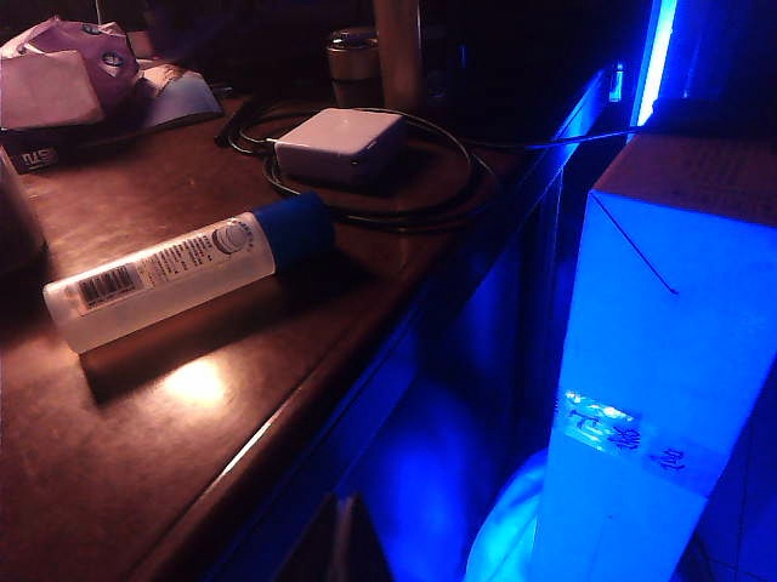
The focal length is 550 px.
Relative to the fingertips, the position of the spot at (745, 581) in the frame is lower.
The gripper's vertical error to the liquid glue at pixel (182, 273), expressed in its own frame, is 2.5 inches down.
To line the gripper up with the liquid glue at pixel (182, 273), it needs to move 4.2 inches to the left.
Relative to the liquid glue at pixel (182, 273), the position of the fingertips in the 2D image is lower.
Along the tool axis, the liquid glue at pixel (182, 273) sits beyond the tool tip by 7.5 inches.
